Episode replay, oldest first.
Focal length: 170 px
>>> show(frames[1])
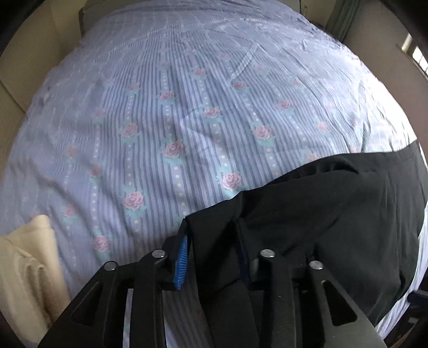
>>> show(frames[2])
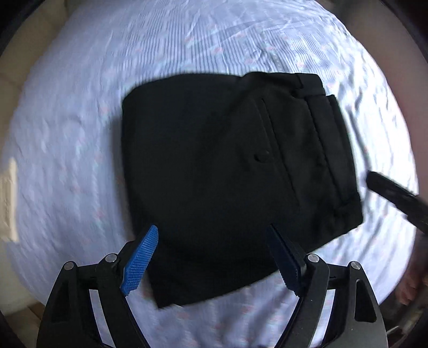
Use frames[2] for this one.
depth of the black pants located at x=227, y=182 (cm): 17.4
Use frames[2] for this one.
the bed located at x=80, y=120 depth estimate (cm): 20.1
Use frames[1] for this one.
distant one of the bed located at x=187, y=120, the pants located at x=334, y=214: bed
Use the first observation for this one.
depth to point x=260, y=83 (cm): 21.0
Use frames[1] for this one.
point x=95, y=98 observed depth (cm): 21.0
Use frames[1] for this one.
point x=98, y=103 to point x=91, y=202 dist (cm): 17.1
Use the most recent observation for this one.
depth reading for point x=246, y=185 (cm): 17.3
